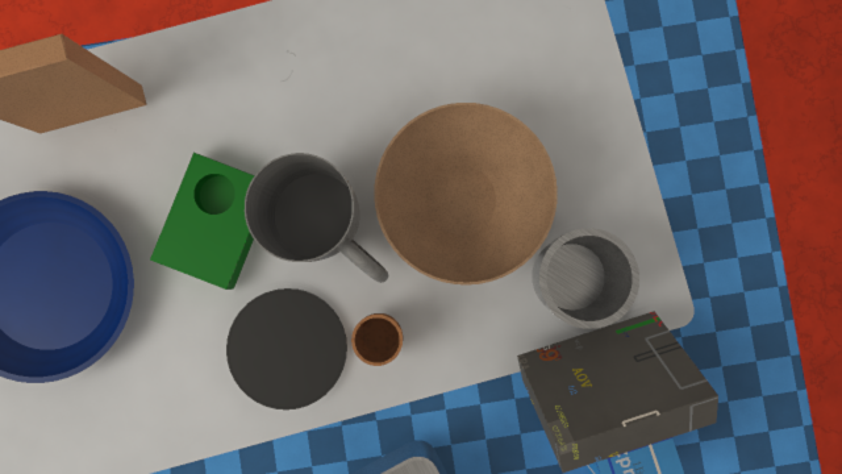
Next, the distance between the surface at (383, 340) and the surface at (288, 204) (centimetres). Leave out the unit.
12
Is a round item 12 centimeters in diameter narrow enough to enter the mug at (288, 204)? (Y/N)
N
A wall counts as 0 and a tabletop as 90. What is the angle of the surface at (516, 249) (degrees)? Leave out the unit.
32
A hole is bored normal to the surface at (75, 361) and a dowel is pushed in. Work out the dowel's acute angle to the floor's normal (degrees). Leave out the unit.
36
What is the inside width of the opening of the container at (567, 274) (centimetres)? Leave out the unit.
6
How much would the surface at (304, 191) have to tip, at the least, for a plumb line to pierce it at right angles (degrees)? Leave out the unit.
0
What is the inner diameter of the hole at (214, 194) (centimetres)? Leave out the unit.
3
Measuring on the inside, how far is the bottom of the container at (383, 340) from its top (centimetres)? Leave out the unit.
3
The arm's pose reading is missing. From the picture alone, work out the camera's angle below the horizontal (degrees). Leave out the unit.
87
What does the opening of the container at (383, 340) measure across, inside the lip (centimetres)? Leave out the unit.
3
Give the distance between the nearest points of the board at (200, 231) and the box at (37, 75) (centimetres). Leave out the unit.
6
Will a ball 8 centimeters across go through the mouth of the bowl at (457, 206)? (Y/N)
Y
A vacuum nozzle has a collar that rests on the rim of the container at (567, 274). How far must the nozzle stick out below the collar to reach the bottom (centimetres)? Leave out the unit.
5
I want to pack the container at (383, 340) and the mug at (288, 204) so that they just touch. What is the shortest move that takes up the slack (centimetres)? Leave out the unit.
2
